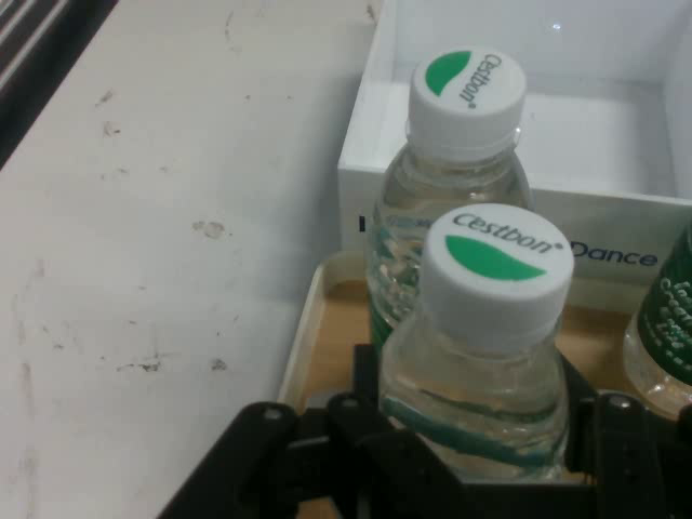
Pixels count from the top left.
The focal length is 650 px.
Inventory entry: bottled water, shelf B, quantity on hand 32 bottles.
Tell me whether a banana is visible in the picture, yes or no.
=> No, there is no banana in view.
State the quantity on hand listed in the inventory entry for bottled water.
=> The quantity on hand is 32 bottles.
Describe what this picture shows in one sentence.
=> A black gripper is around a clear bottle with a white cap, with more bottles in a shallow tray and an open white box behind them on a scuffed pale surface.
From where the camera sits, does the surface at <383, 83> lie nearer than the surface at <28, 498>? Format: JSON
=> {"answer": false}
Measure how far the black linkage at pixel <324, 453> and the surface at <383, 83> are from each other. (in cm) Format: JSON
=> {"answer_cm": 32.6}
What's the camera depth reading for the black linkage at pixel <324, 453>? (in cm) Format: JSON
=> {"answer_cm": 13.1}
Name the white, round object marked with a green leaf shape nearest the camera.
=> A bottle cap
